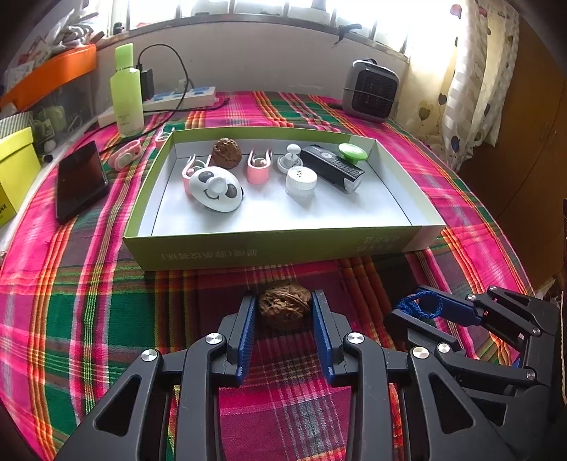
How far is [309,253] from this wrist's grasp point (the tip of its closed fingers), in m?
0.03

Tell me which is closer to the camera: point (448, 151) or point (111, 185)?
point (111, 185)

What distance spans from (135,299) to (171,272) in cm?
3.2

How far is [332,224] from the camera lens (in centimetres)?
17.8

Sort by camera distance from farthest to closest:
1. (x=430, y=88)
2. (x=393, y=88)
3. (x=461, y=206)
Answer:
(x=430, y=88)
(x=393, y=88)
(x=461, y=206)

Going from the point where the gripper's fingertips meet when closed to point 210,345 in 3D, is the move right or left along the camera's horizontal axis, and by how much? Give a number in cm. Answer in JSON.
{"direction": "left", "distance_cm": 2.7}

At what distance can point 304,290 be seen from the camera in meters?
0.11

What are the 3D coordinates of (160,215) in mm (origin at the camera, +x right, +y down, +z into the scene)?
(-100, -20, 157)

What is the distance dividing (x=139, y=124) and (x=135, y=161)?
106 millimetres

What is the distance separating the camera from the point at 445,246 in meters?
0.19

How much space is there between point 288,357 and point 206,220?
115 mm

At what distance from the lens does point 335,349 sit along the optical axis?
0.07m

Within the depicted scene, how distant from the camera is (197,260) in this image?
0.13 m

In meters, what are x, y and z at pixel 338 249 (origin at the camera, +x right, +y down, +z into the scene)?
(0.037, 0.006, 0.144)

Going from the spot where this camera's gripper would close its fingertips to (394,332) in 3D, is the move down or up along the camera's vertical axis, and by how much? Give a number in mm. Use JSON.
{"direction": "down", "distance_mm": 24}

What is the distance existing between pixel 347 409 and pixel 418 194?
0.19 m

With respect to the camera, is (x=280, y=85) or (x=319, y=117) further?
(x=280, y=85)

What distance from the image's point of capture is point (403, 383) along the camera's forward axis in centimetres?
6.1

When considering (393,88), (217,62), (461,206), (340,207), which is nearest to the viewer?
(340,207)

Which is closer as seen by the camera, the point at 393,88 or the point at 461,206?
the point at 461,206

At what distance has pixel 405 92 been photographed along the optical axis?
52.8cm

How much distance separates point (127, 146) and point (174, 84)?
0.37m

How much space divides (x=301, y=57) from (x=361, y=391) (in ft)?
2.19

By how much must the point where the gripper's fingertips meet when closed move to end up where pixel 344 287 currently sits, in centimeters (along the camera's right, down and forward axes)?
(4.2, -0.3, 1.4)

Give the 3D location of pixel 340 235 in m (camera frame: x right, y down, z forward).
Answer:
(0.035, -0.003, 0.131)

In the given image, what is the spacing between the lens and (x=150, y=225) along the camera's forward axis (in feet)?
0.47

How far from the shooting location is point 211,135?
0.20 meters
